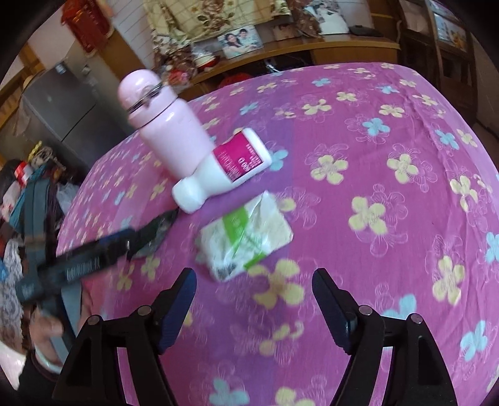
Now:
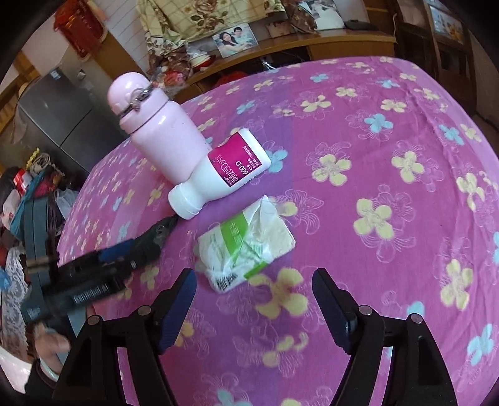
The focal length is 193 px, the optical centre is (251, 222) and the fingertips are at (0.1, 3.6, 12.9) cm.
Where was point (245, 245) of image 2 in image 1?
[245, 236]
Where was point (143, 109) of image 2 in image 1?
[152, 105]
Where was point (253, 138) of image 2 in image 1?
[256, 137]
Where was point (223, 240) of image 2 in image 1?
[225, 232]
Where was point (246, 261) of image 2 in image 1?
[246, 252]
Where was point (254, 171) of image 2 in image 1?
[256, 169]
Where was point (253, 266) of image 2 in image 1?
[252, 257]
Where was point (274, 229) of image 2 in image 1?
[274, 222]
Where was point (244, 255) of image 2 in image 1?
[244, 246]
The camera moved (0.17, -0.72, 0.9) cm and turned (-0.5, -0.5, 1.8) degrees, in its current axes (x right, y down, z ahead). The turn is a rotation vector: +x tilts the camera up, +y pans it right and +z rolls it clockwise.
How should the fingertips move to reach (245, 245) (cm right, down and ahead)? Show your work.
In image 1: (245, 236)
Lens distortion: small
Corrected for the turn = (245, 236) rotated by (0.5, 0.5, -1.8) degrees = (247, 234)
Shift in y = 234 - 245 = -11 px
Pixels from centre = 234 - 222 = 12 px
Depth = (focal length * move down - pixels from centre * move ahead) / shift = (193 * (-0.72) - 12 * 0.9) / (-11) = (-138.96 - 10.8) / (-11) = -149.76 / (-11) = 13.6 cm
Right of the camera = (x - centre x) * depth / focal length = (245 - 251) * 13.6 / 193 = -0.4 cm
Down from the camera = (y - centre y) * depth / focal length = (245 - 222) * 13.6 / 193 = 1.6 cm
From the fingertips = (right, down, depth) - fingertips = (-0.4, 1.6, 13.6) - (0.1, 3.6, 12.9) = (-0.5, -2.0, 0.7) cm
Between the fingers? maybe
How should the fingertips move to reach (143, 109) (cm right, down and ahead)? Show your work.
In image 1: (152, 105)
Lens distortion: too large to triangulate
Estimated depth ~ 13.5 cm
Right of the camera ~ -10.0 cm
Down from the camera ~ -10.5 cm
From the fingertips = (right, down, depth) - fingertips = (-10.0, -10.5, 13.5) - (0.1, 3.6, 12.9) = (-10.1, -14.1, 0.6) cm
Between the fingers? no
